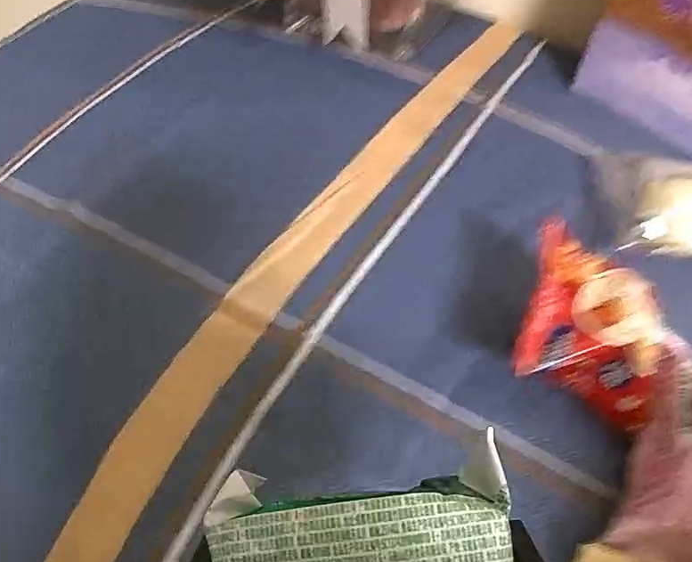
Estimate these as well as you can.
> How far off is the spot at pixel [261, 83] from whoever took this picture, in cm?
Depth: 35.8 centimetres.
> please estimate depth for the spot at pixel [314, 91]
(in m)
0.353 metres from the camera.
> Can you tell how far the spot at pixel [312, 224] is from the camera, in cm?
27.5 centimetres or so.
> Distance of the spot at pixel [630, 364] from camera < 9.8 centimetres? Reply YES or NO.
NO
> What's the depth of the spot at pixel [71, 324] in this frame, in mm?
233 millimetres, roughly.
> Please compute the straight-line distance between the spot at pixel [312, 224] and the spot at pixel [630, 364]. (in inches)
Close to 6.4 inches.
